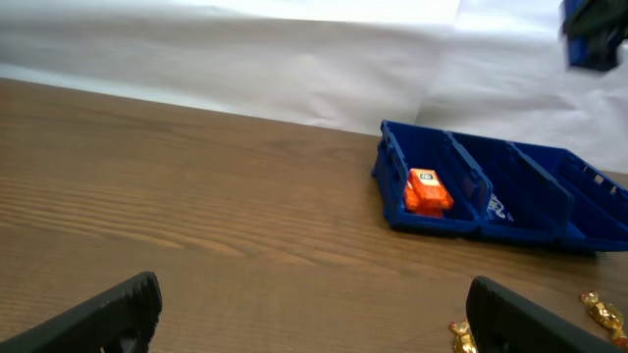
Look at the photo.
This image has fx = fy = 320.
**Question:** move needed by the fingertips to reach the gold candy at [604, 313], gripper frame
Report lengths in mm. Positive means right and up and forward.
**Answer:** 286, -188, 169

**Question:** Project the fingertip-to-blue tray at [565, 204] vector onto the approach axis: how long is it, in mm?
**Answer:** 262

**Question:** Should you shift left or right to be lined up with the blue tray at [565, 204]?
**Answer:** right

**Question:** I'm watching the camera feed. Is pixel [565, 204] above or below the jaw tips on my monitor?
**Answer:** above

